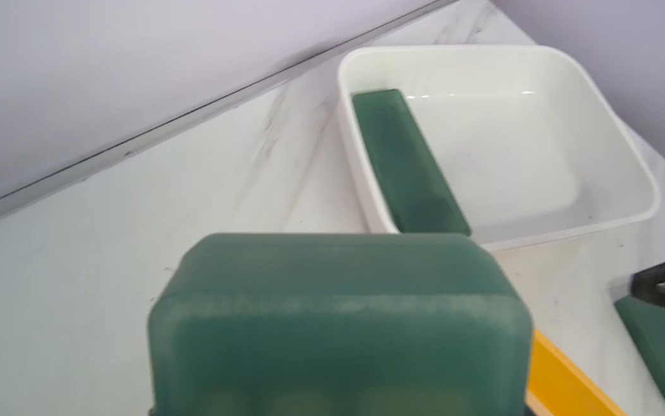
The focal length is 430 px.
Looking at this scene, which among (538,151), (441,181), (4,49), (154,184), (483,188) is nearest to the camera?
(4,49)

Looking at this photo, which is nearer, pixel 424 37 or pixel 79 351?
pixel 79 351

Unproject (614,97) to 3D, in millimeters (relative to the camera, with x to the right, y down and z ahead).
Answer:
(477, -175, 702)

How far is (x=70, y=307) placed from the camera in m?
0.375

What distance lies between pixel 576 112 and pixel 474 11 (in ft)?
0.795

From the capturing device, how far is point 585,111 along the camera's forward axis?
557mm

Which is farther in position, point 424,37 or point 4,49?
point 424,37

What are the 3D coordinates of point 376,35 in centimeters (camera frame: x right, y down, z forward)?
(6.6, -24.2, 62.7)

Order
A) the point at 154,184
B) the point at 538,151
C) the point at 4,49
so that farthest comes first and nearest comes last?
the point at 538,151
the point at 154,184
the point at 4,49

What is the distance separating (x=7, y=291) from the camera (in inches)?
14.60

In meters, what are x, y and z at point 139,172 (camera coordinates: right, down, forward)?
(-0.195, -0.035, 0.441)

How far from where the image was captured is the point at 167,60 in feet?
1.417

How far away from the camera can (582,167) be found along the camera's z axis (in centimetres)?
56.8

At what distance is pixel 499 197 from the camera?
52.3cm

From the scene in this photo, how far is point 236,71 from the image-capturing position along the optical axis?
50.7 cm

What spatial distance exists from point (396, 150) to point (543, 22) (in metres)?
0.459

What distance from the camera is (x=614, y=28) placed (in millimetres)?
652

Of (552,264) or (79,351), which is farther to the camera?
(552,264)

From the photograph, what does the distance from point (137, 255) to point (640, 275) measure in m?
0.399

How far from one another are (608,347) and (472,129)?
282mm

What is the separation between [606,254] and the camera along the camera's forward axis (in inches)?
20.58

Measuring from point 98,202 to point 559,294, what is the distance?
49.3cm

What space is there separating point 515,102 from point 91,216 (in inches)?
21.57
